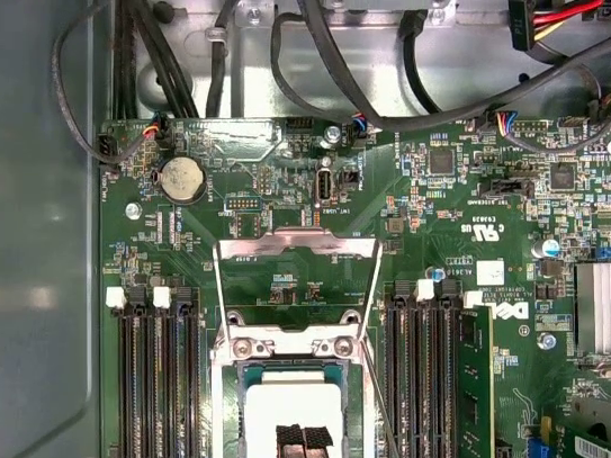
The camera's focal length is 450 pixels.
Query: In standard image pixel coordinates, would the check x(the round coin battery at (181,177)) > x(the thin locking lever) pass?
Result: No
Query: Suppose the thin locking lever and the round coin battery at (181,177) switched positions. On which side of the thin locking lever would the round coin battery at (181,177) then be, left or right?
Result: Right
